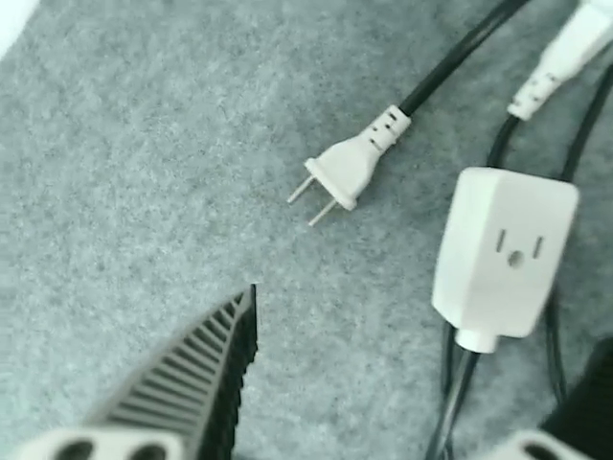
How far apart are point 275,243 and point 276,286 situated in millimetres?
18

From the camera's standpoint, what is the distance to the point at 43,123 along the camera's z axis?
8.85 inches

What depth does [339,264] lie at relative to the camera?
0.568 ft

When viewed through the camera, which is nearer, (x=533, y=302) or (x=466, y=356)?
(x=533, y=302)

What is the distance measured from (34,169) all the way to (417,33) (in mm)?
200

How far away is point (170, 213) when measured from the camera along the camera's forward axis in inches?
7.86

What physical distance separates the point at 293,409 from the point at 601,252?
0.129 metres

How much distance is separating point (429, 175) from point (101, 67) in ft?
0.541

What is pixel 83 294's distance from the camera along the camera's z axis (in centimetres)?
21.9

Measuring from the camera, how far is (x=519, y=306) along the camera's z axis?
131mm

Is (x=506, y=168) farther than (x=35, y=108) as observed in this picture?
No

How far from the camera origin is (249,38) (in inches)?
7.26

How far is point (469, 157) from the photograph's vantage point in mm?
156

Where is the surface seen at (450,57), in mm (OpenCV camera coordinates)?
(52, -62, 154)

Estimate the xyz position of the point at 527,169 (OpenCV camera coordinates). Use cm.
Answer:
(7.7, -2.1, 14.9)

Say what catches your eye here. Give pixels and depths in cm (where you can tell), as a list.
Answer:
- round black rubber cable (460, 48)
- boxy white plastic outlet socket (502, 245): 12.7 cm
- small white two-prong plug (343, 172): 16.0 cm

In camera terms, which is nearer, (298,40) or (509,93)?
(509,93)

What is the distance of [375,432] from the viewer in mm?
169
